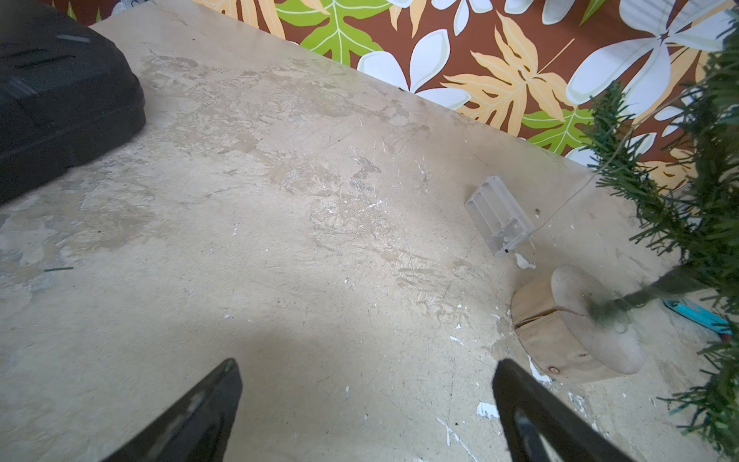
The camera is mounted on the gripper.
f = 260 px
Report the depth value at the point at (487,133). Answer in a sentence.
Looking through the camera, the point at (487,133) is about 50.7 cm away.
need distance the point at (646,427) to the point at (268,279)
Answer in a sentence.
The estimated distance from the point at (268,279) to the point at (646,427) is 37.2 cm.
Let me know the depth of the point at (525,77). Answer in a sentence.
The point at (525,77) is at a depth of 48.5 cm.
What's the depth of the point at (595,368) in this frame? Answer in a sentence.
The distance from the camera to the point at (595,368) is 21.1 cm.
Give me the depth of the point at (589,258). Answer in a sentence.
The point at (589,258) lies at roughly 37.5 cm from the camera.
